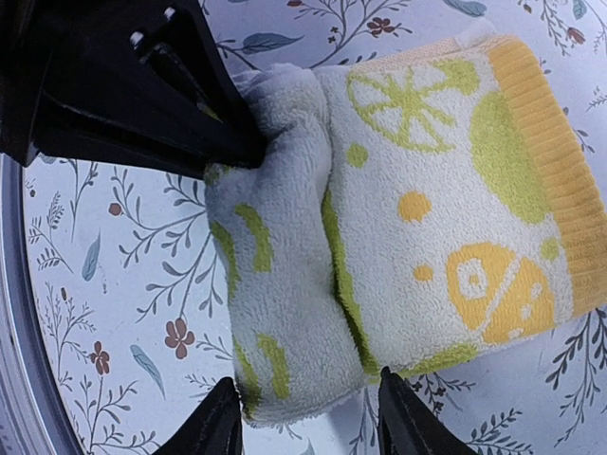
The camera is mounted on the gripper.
Question: depth from camera for the point at (304, 223)
[A] 0.044m
[B] 0.446m
[C] 0.095m
[D] 0.206m
Answer: [C] 0.095m

Question: Depth to the point at (357, 263), please.
[A] 0.102m
[B] 0.202m
Answer: [A] 0.102m

Question: What's the range from the camera to the point at (200, 351)?
[A] 0.599m
[B] 0.134m
[C] 0.220m
[D] 0.363m
Answer: [B] 0.134m

Question: Of the two, the point at (173, 61) and the point at (71, 228), which is closest to the camera?
[A] the point at (71, 228)
[B] the point at (173, 61)
Answer: [B] the point at (173, 61)

Question: What's the as-the-crow-flies distance from the point at (125, 160) to the point at (71, 228)?
[A] 0.056m
[B] 0.110m
[C] 0.216m
Answer: [B] 0.110m

Question: Calculate the distance from the point at (304, 223) to the point at (357, 263).
[A] 0.022m
[B] 0.007m
[C] 0.012m
Answer: [A] 0.022m

Question: From the camera, how far is the point at (148, 23)?
[A] 0.074m
[B] 0.035m
[C] 0.051m
[D] 0.108m
Answer: [A] 0.074m

